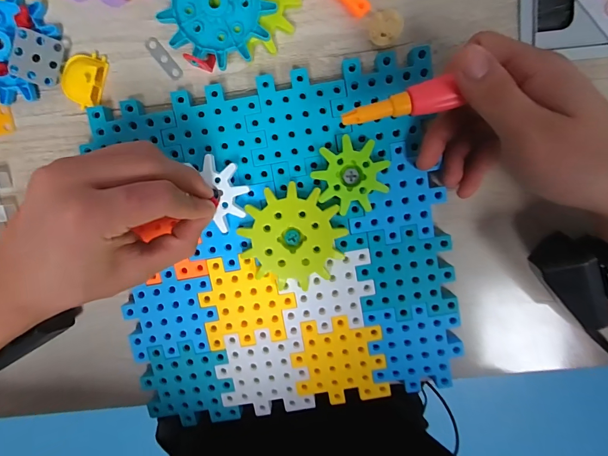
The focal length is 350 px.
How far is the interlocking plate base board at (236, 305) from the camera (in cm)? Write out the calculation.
Edge pixels: (124, 318), (451, 265)
Physical span ≈ 24.0 cm
Apparent span = √((451 - 124)² + (318 - 265)²) = 331 px
Distance = focal length · physical span / apparent span = 350 · 24.0 / 331 = 25.4 cm
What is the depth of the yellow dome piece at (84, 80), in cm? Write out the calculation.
Edge pixels: (84, 53), (84, 109)
Physical span ≈ 3.9 cm
Apparent span = 109 - 53 = 56 px
Distance = focal length · physical span / apparent span = 350 · 3.9 / 56 = 24.4 cm
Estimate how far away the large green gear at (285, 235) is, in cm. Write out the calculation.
Edge pixels: (236, 231), (348, 232)
Physical span ≈ 8.0 cm
Apparent span = √((348 - 236)² + (232 - 231)²) = 112 px
Distance = focal length · physical span / apparent span = 350 · 8.0 / 112 = 25.0 cm
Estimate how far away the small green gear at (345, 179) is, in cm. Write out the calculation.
Edge pixels: (344, 134), (344, 215)
Physical span ≈ 5.6 cm
Apparent span = 215 - 134 = 81 px
Distance = focal length · physical span / apparent span = 350 · 5.6 / 81 = 24.2 cm
